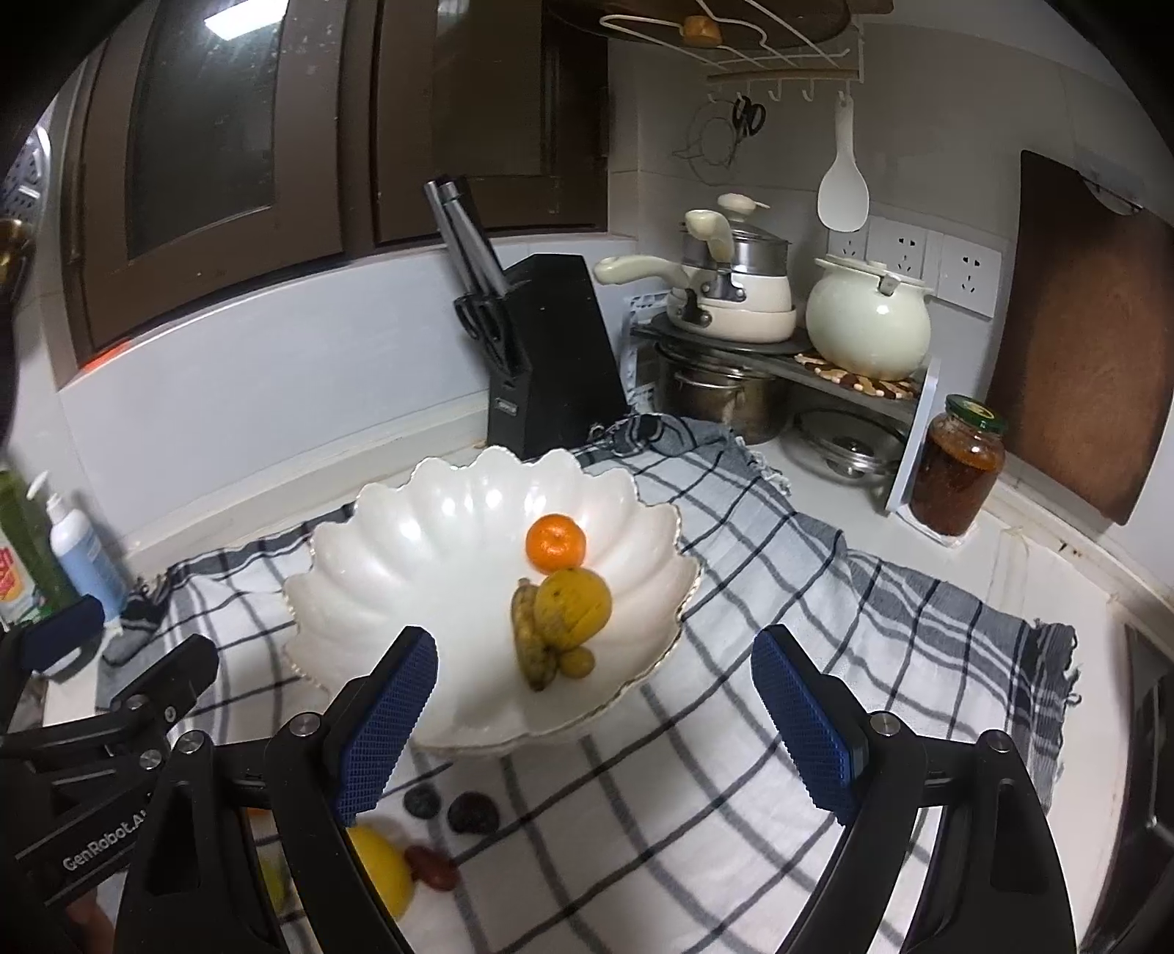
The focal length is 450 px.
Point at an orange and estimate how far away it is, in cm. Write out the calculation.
Location: (556, 544)
Edge pixels: (525, 549), (585, 535)
Size in the image = sqrt((585 - 525)**2 + (549 - 535)**2) = 62 px
Physical size ~ 4.9 cm
Distance = focal length * physical size / size in the image = 450 * 4.9 / 62 = 35.6 cm
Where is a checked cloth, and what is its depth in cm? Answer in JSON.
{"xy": [674, 829], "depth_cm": 20.2}
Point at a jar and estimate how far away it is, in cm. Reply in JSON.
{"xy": [963, 455], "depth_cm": 35.4}
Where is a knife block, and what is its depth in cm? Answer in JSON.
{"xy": [569, 389], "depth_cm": 49.0}
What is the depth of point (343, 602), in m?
0.301
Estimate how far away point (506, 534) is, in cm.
39.4
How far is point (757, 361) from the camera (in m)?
0.477
